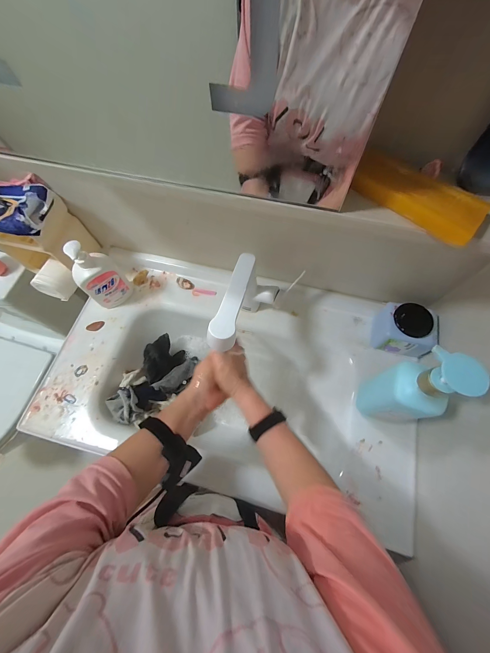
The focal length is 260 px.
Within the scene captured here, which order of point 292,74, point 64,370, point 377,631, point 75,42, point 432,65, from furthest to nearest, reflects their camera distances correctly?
point 64,370 > point 292,74 > point 75,42 > point 432,65 > point 377,631

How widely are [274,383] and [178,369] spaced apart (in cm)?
25.7

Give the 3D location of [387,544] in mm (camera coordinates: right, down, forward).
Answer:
(251, 383, 451)

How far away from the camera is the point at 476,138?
0.274 metres

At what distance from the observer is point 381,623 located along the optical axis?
198mm

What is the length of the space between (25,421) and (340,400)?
0.695 m

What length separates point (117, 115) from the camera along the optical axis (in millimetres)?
552

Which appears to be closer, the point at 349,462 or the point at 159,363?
the point at 349,462

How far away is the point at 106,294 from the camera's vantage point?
60.2 cm

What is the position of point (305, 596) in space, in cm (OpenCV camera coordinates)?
(5.2, 23.2, 22.1)

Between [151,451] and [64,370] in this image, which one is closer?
[151,451]

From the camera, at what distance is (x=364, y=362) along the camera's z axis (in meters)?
0.594

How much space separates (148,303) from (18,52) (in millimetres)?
452

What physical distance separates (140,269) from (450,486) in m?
0.811

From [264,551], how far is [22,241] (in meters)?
0.853

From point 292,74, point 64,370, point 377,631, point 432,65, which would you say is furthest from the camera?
point 64,370

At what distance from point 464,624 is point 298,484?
34.9cm

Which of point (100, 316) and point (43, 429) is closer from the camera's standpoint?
point (43, 429)

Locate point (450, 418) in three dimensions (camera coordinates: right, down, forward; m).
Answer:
(0.362, 0.162, 0.453)

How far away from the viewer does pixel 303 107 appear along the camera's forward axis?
1.782 feet

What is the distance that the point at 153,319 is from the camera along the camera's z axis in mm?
678

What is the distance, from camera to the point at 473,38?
0.248 meters

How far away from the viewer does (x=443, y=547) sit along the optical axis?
1.423 feet
